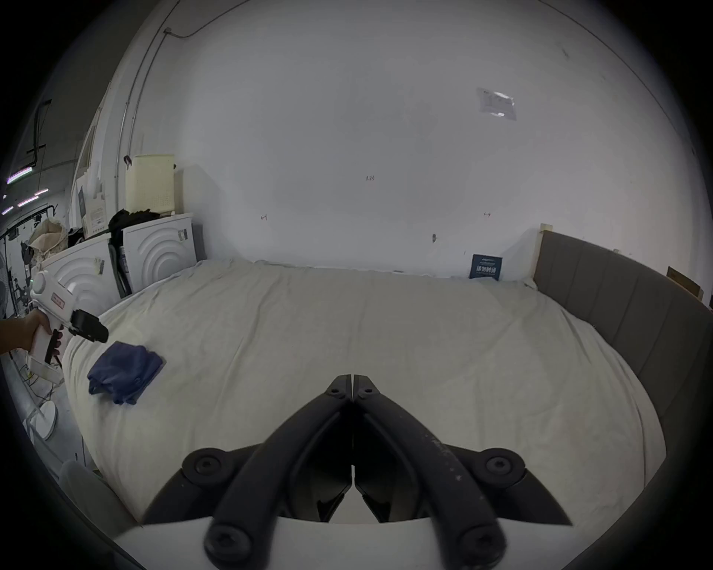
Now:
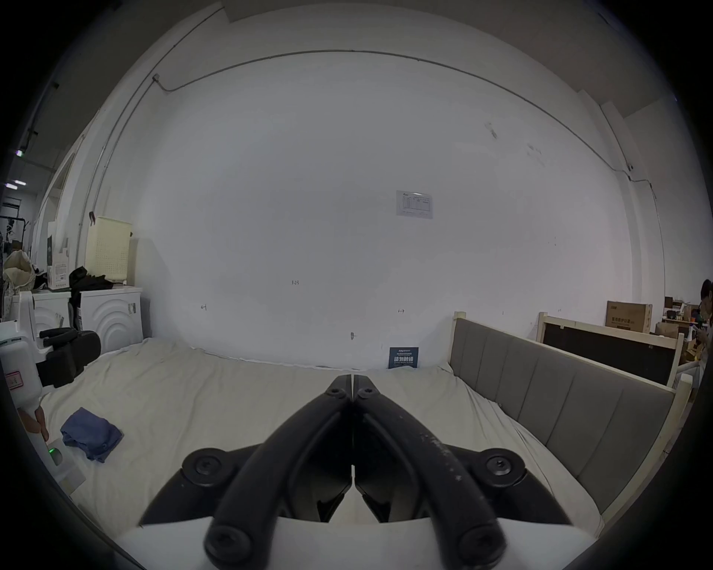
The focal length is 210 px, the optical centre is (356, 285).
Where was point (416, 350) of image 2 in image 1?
[499, 260]
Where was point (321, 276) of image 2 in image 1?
[399, 170]
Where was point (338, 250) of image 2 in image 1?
[417, 143]
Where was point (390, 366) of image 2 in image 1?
[471, 276]
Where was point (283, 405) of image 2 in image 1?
[367, 306]
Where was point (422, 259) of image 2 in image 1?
[508, 161]
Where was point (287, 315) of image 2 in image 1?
[362, 215]
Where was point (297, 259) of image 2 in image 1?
[371, 153]
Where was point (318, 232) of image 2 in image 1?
[393, 124]
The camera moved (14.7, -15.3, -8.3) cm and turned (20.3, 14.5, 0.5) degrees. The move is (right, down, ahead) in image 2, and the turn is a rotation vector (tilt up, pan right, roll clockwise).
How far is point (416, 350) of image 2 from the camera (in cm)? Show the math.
Same point in image 1: (499, 260)
Lens distortion: too large to triangulate
Depth by eye ≈ 118.0 cm
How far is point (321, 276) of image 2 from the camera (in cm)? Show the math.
Same point in image 1: (399, 170)
Lens distortion: too large to triangulate
Depth by eye ≈ 115.7 cm
